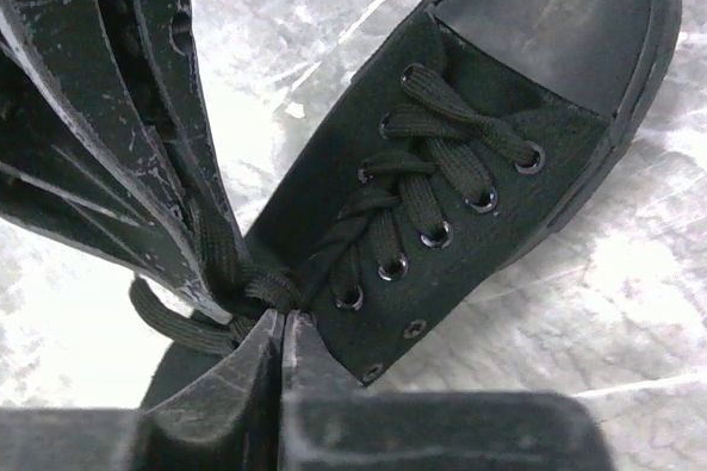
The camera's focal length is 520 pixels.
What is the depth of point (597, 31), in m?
0.14
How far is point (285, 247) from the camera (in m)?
0.18
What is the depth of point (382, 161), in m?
0.16
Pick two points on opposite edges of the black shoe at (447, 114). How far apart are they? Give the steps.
Physical size ~ 8.5 cm
Edges: (379, 50), (565, 223)
Size in pixels = sqrt((565 - 379)**2 + (223 - 50)**2) = 254 px
